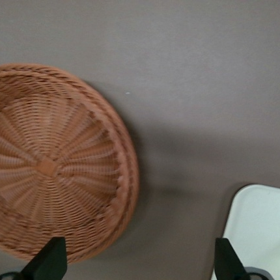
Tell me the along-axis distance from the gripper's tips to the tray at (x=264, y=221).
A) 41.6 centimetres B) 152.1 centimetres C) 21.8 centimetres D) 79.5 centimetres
C)

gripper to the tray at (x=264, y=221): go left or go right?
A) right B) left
A)

